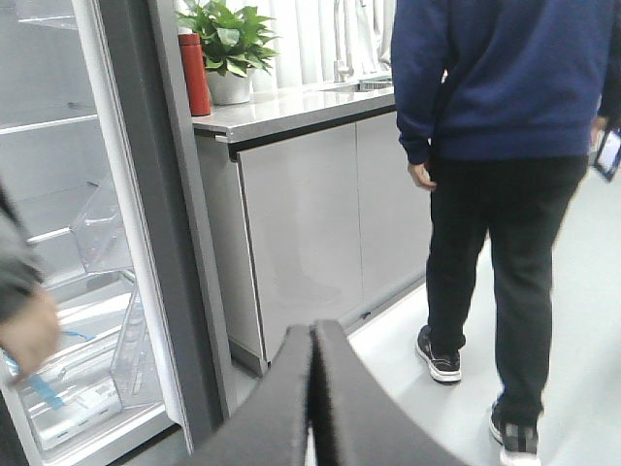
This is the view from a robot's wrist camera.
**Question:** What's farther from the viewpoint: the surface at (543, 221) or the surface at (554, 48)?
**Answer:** The surface at (543, 221)

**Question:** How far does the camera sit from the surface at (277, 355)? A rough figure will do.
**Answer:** About 10 cm

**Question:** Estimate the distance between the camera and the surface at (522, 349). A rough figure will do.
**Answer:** About 119 cm

